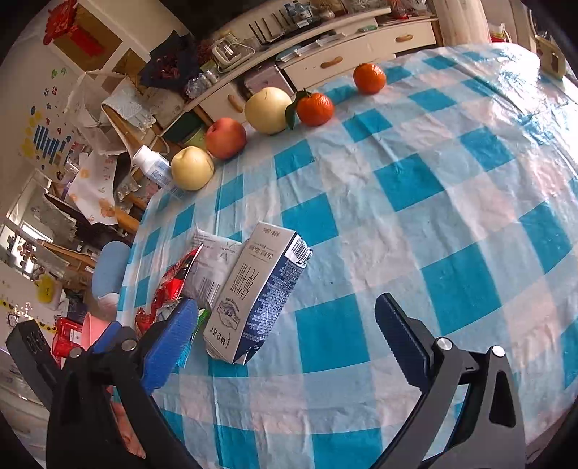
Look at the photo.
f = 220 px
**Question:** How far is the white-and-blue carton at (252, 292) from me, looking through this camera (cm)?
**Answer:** I'd say 18 cm.

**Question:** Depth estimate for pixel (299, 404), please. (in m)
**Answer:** About 0.14 m.

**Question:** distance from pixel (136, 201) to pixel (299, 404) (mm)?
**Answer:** I get 1688 mm.

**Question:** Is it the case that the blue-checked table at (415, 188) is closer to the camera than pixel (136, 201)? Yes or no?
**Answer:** Yes

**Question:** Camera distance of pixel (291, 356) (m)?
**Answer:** Roughly 0.17 m.

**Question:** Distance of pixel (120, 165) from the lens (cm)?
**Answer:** Somewhere near 120 cm.

